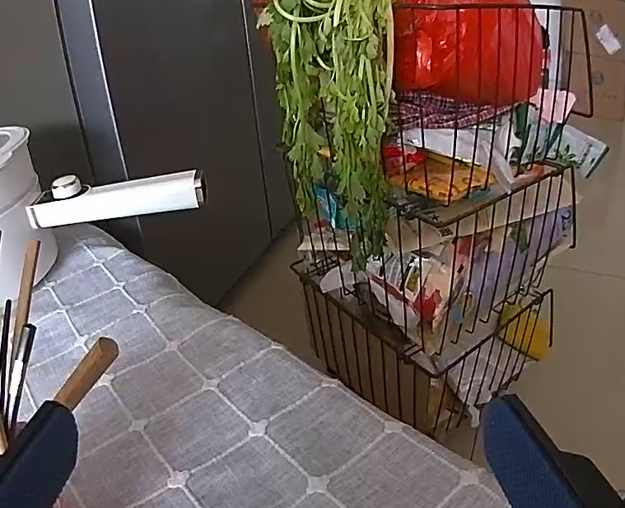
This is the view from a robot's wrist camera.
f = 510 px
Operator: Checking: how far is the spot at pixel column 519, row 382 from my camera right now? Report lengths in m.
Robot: 0.793 m
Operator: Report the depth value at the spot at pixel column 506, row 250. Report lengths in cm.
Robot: 54.9 cm
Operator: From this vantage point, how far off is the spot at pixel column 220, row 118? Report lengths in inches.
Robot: 35.0 in
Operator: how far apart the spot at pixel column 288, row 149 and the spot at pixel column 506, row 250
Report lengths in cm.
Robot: 27.1 cm
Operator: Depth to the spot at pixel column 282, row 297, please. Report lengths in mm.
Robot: 1026 mm
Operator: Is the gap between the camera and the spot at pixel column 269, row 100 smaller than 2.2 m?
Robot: yes
